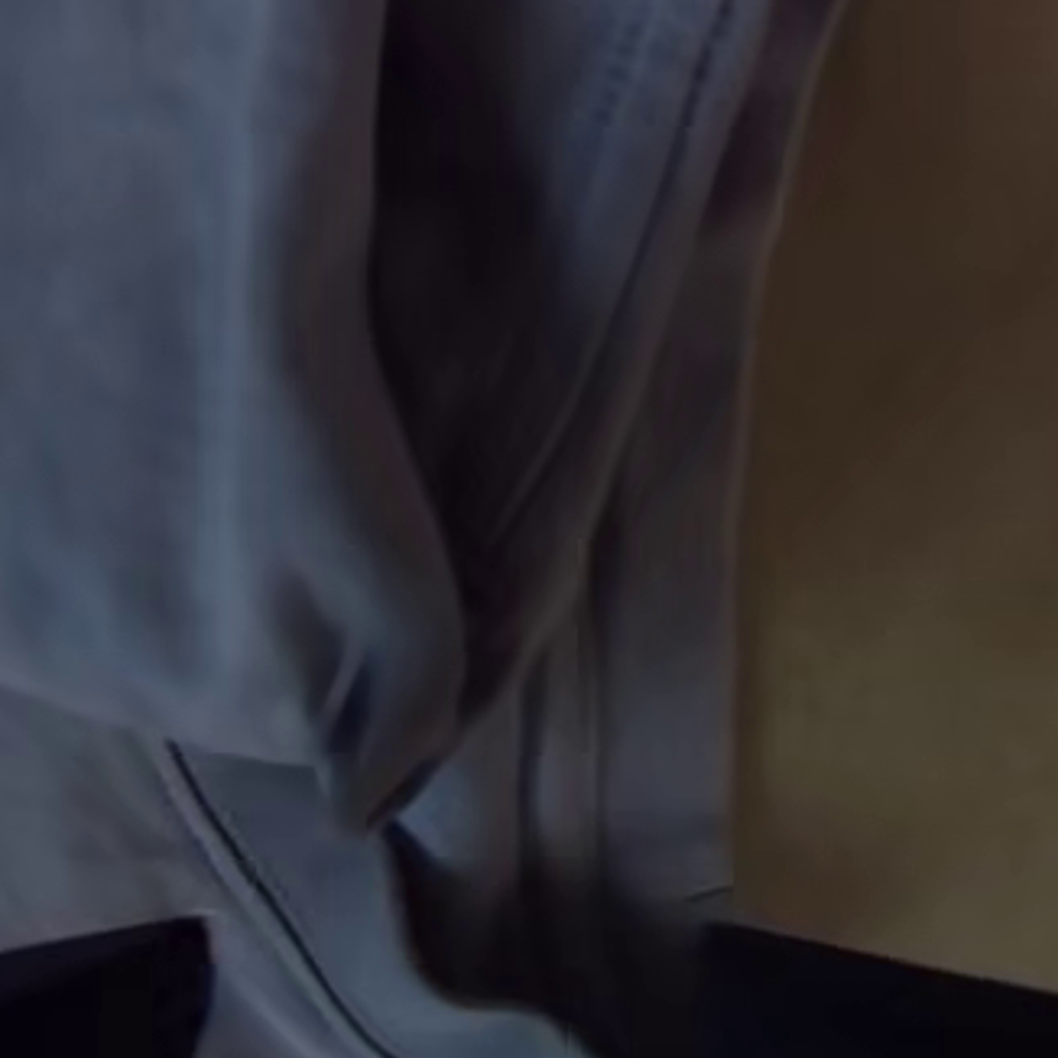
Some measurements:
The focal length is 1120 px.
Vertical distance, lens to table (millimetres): 134
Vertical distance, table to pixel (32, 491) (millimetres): 22
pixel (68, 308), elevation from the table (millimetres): 18
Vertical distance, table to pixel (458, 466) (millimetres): 21
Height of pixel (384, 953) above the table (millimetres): 19
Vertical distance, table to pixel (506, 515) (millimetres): 23
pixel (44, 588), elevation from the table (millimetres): 24
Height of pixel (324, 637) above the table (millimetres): 32
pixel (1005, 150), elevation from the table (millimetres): 0
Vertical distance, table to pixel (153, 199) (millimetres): 19
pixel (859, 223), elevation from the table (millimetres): 0
